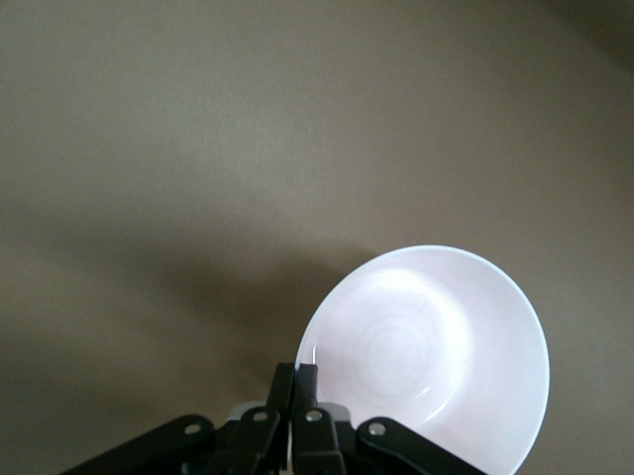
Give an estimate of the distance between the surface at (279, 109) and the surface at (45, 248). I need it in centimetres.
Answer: 17.3
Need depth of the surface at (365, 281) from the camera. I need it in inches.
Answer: 7.9
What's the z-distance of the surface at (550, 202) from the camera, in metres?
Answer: 0.299
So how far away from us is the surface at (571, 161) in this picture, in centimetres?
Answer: 29.7
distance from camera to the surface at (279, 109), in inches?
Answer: 10.0
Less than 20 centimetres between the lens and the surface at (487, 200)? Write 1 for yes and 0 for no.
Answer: 0
